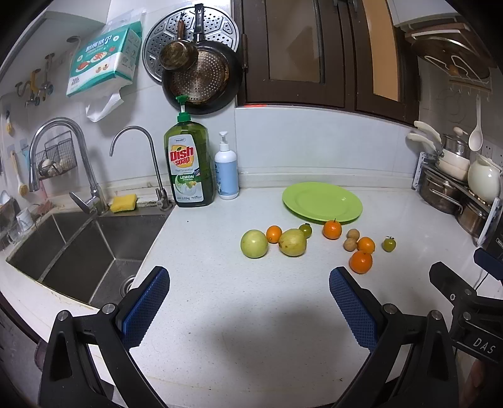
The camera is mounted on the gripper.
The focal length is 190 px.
Q: After spinning the image half a turn, is the yellow sponge at pixel (126, 203) on the left-hand side?
A: no
Q: Which direction, right or left, in the image should the big green fruit at pixel (254, 243) be carried to place it onto the yellow sponge at pixel (126, 203)?
A: left
Q: Suppose someone stood far beyond both objects, looking straight back toward the camera. Which would be farther from them, the yellow sponge at pixel (126, 203) or the big green fruit at pixel (254, 243)?
A: the big green fruit
Q: Of the yellow sponge at pixel (126, 203) and the big green fruit at pixel (254, 243), is the big green fruit at pixel (254, 243) the one that isn't nearer the camera?
A: no
